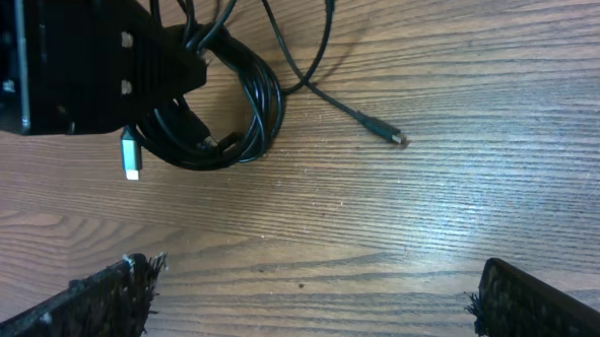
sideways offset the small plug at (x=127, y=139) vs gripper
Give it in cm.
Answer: From here, 11.9 cm left.
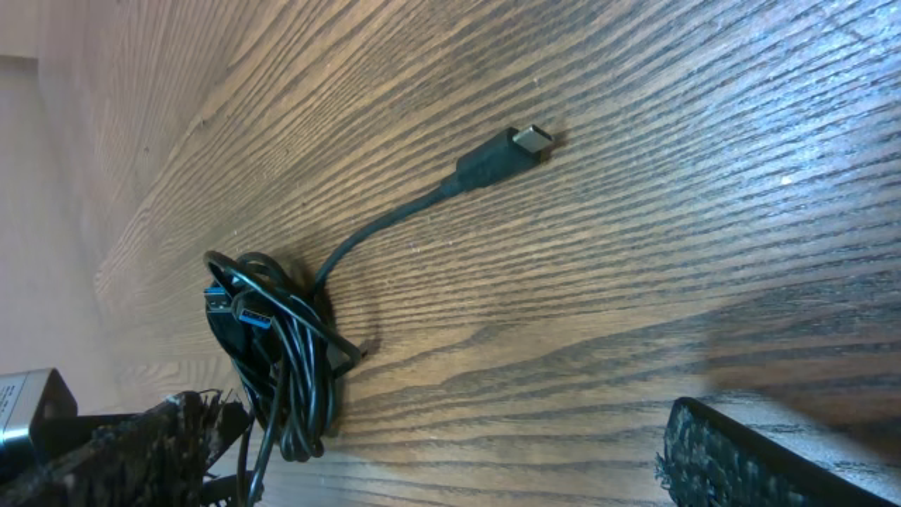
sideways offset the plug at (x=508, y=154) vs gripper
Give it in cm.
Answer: From here, 1.6 cm right.
